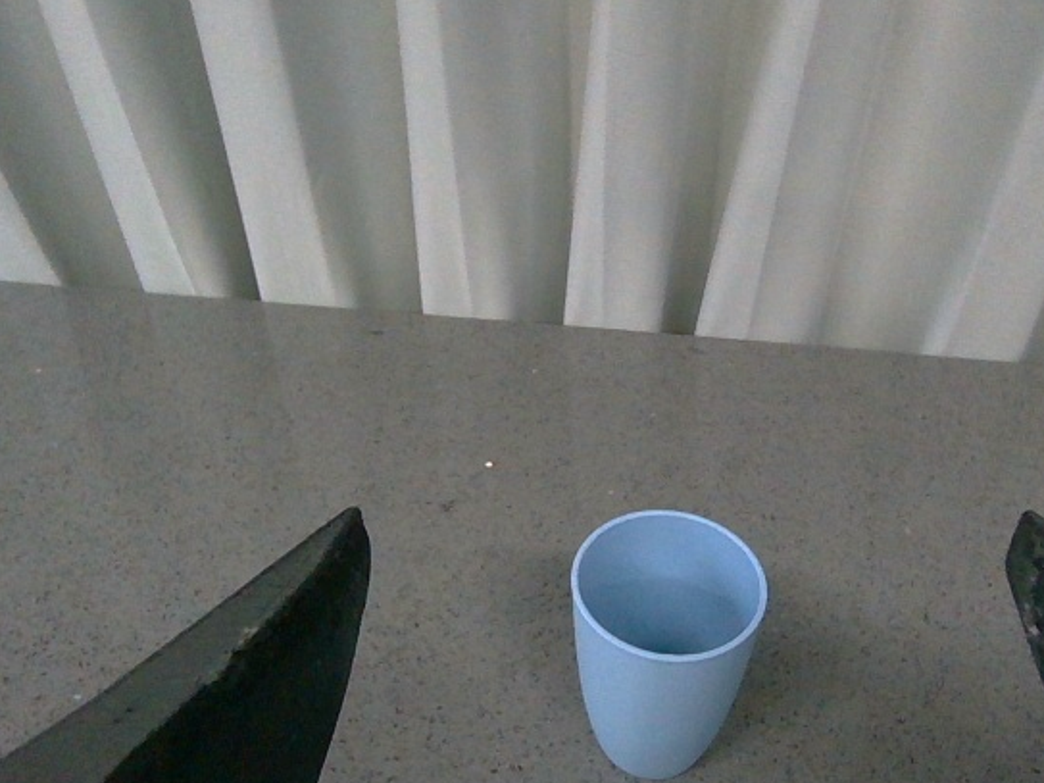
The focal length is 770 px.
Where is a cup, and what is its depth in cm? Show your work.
Location: (670, 587)
Edge pixels: (669, 510), (669, 776)
Size in the image = 776 - 510 = 266 px
True size ≈ 11.6 cm
Distance from the camera = focal length · true size / size in the image = 770 · 11.6 / 266 = 33.6 cm
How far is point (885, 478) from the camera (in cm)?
52.9
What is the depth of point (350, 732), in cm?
35.8
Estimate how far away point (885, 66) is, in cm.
55.0
